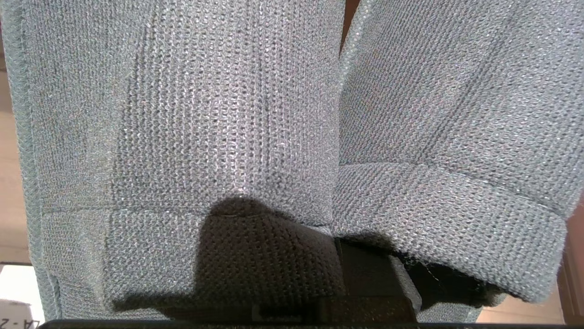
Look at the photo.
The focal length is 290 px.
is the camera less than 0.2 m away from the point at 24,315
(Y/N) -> N.
